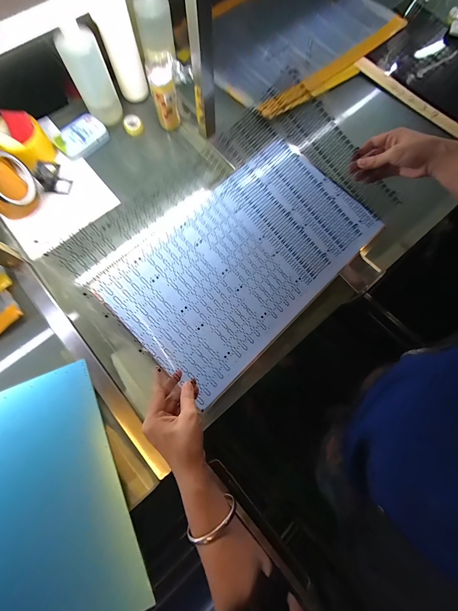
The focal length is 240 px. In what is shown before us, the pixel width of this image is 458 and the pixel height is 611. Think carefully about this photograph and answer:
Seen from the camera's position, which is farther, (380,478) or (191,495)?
(191,495)

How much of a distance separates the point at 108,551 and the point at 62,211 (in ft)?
2.67

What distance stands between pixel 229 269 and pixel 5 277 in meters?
0.44

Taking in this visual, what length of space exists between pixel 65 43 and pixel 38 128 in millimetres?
163

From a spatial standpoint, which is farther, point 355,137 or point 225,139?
point 355,137

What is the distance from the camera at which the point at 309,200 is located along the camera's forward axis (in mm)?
464

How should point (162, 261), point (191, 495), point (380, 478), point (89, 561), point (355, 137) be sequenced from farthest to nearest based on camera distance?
point (355, 137) → point (89, 561) → point (162, 261) → point (191, 495) → point (380, 478)

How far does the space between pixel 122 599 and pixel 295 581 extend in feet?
1.30

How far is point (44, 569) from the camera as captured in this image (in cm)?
50.6

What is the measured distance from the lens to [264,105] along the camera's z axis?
454 millimetres

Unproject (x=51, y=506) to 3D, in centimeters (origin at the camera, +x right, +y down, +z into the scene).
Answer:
(-42.9, 48.7, 57.8)

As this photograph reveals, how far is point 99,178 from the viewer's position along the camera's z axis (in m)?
0.54

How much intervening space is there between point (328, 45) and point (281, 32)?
0.464ft

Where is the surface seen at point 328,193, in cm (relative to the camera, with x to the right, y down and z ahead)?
(19.2, -21.8, 46.3)

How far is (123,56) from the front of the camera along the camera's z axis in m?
0.52

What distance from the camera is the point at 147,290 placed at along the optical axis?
1.218 ft

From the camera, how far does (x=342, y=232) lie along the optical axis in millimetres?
469

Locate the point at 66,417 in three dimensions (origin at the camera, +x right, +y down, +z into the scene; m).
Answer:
(-0.452, 0.311, 0.665)

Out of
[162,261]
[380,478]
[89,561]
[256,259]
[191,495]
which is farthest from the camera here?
[89,561]

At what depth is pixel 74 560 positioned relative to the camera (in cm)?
54.2

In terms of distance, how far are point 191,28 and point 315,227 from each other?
0.40 metres

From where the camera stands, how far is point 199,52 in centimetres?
43.3
